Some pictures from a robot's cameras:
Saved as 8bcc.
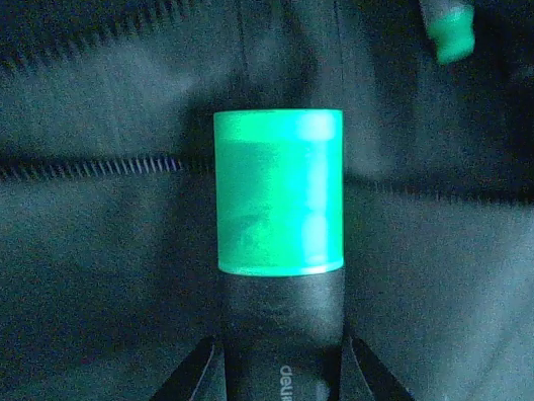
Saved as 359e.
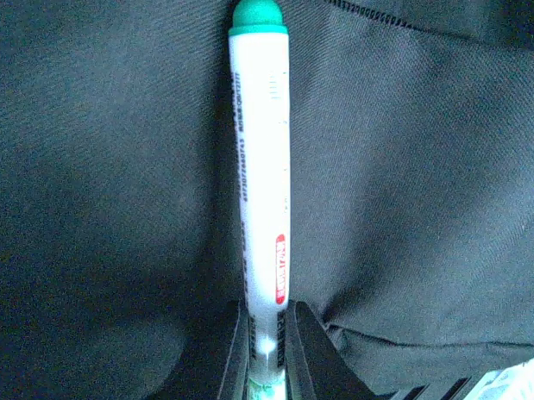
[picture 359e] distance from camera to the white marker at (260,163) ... 2.7 inches
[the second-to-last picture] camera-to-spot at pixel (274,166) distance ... 2.9 inches
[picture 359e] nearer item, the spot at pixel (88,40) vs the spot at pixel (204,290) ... the spot at pixel (88,40)
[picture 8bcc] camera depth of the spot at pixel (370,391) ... 2.6 inches
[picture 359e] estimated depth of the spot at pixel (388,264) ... 4.5 inches
